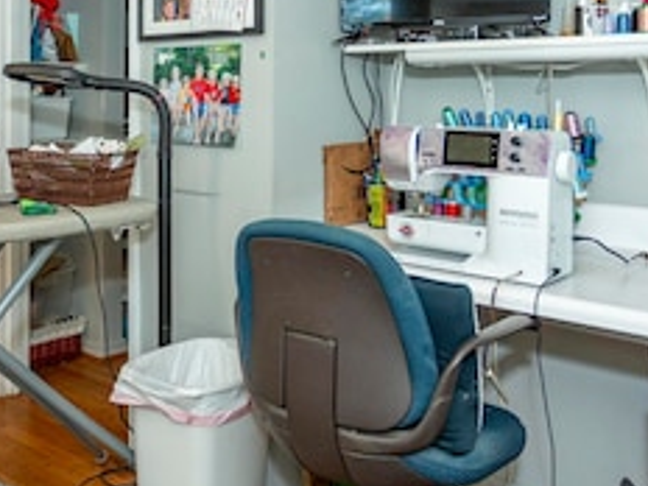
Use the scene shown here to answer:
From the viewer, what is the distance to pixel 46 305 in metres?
3.70

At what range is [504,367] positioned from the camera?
8.64 ft

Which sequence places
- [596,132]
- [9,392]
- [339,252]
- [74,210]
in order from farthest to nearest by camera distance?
[9,392] → [596,132] → [74,210] → [339,252]

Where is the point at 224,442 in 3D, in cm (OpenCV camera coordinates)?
(-25, 47, 205)

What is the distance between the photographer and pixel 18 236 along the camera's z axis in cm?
180

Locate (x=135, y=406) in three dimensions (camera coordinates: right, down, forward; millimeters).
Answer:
(-484, 402, 2089)

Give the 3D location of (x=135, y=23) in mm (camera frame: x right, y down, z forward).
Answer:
(-635, -735, 2608)

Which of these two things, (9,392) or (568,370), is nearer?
(568,370)

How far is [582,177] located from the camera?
241 cm

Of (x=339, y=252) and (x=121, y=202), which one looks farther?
(x=121, y=202)

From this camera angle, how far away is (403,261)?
215cm

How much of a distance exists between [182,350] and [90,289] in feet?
5.46

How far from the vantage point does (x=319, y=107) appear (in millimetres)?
2460

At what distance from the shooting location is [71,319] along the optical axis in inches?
148

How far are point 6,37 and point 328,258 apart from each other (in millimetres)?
2096

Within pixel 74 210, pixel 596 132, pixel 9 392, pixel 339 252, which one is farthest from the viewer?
pixel 9 392

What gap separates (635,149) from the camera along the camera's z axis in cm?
237

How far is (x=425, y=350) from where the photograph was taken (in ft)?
5.44

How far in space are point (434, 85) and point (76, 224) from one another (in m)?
1.24

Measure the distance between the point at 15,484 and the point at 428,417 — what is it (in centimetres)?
151

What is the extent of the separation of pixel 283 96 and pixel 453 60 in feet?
1.61

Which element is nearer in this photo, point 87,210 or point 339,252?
point 339,252

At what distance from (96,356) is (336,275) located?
246cm
